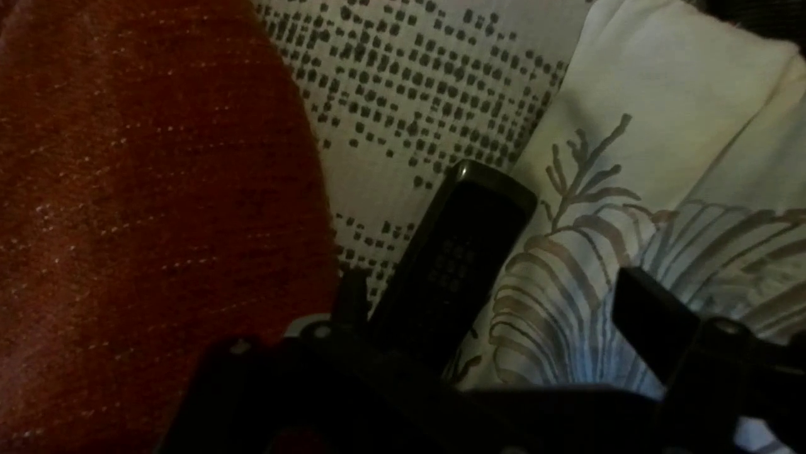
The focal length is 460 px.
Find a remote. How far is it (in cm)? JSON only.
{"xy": [451, 267], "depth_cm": 26.0}
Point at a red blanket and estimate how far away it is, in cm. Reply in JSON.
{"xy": [169, 188], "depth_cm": 18.6}
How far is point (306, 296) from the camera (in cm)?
21.4
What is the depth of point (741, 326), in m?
0.11
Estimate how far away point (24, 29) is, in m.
0.21
